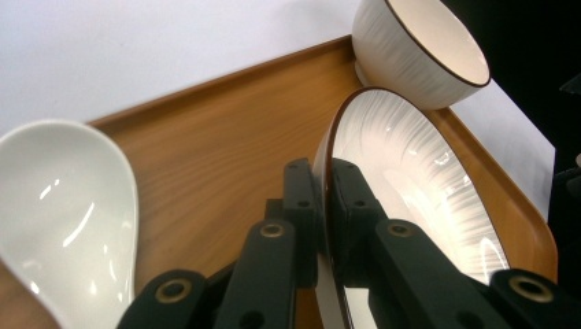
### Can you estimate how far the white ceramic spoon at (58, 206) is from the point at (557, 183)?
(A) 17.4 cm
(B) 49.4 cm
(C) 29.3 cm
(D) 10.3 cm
(B) 49.4 cm

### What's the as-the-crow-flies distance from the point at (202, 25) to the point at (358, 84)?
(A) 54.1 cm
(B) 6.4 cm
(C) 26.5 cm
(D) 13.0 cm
(D) 13.0 cm

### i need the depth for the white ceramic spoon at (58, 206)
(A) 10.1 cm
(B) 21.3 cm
(A) 10.1 cm

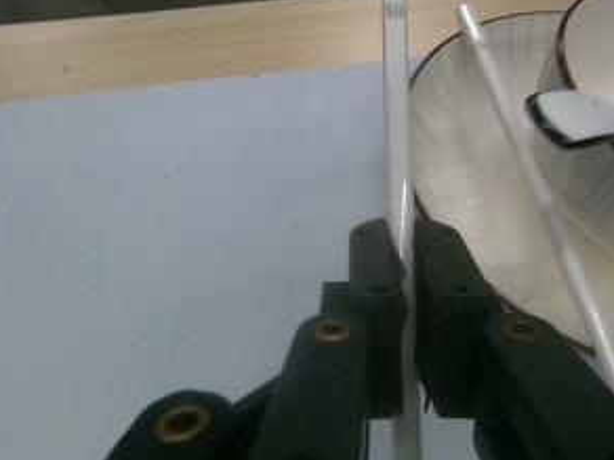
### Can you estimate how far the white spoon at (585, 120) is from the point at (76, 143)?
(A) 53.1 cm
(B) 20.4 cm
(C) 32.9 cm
(B) 20.4 cm

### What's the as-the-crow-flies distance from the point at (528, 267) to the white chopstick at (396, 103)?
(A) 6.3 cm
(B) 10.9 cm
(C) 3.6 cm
(B) 10.9 cm

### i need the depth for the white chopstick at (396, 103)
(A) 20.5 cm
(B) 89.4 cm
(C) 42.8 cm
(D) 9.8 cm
(D) 9.8 cm

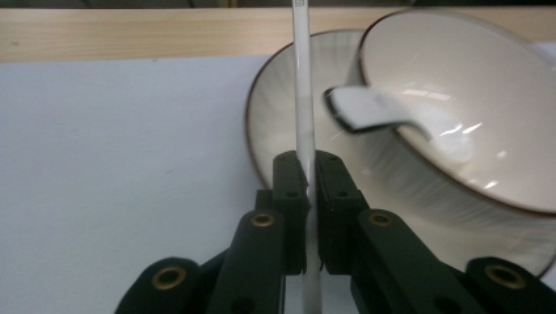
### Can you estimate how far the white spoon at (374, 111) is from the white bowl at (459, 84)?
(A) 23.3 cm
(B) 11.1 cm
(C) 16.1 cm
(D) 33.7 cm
(B) 11.1 cm

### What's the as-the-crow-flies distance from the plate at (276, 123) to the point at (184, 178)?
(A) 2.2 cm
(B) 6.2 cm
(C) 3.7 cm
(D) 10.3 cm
(B) 6.2 cm

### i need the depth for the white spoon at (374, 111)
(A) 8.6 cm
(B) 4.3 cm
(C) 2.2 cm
(A) 8.6 cm

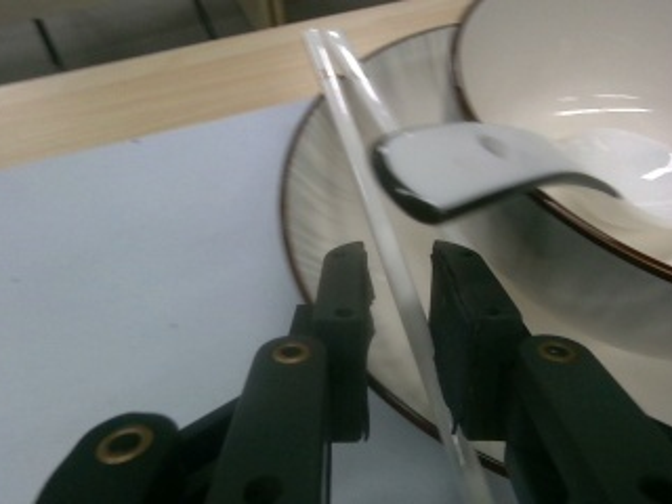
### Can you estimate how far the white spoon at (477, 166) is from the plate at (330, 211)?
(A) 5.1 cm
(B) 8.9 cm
(B) 8.9 cm

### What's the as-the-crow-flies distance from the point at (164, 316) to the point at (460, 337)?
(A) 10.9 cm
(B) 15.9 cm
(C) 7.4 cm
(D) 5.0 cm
(A) 10.9 cm

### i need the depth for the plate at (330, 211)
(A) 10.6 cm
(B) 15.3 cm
(B) 15.3 cm

